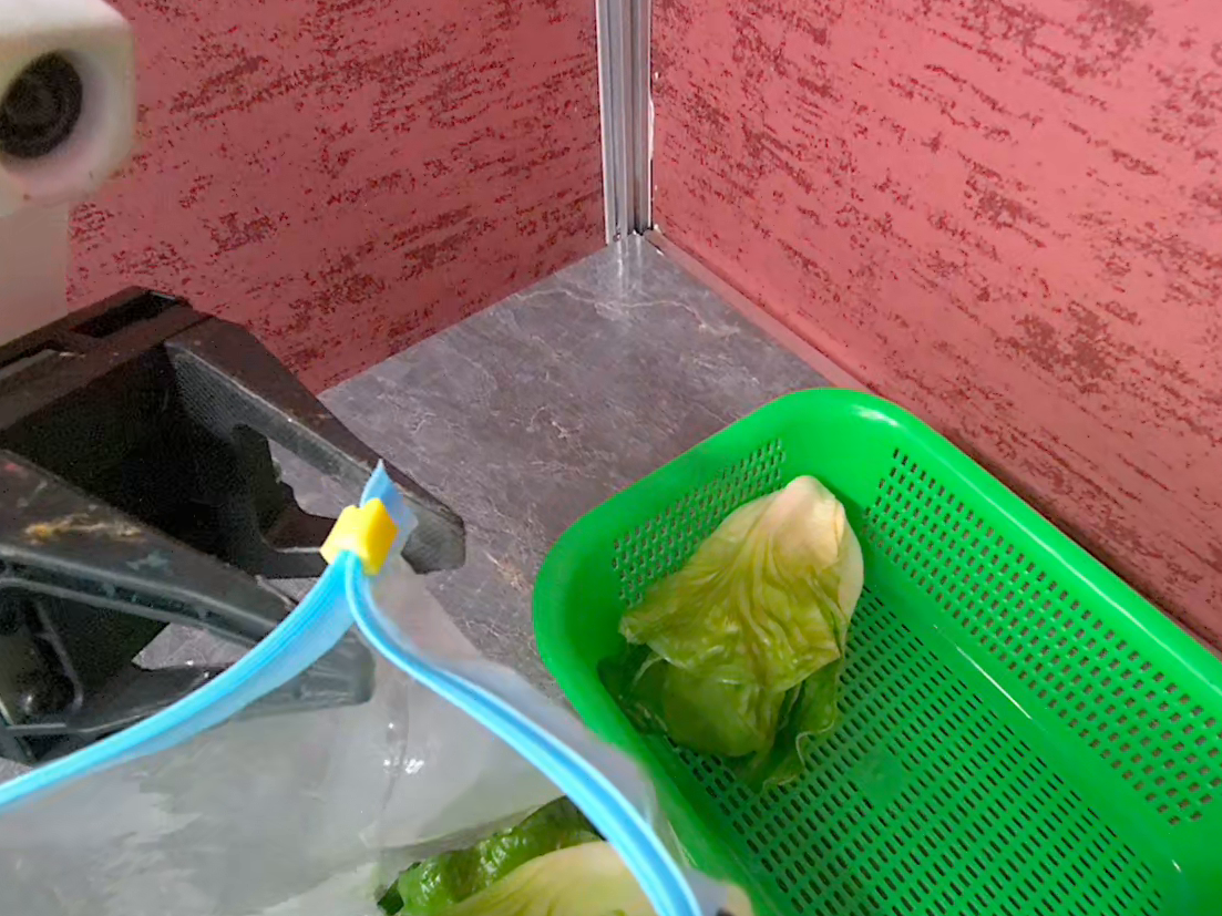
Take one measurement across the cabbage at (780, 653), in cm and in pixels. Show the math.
True size: about 11.2 cm
Edge pixels: (685, 563), (837, 707)
Size in the image = sqrt((837 - 685)^2 + (707 - 563)^2) = 209 px
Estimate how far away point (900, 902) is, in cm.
39.5
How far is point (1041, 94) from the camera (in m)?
0.42
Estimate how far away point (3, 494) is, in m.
0.14
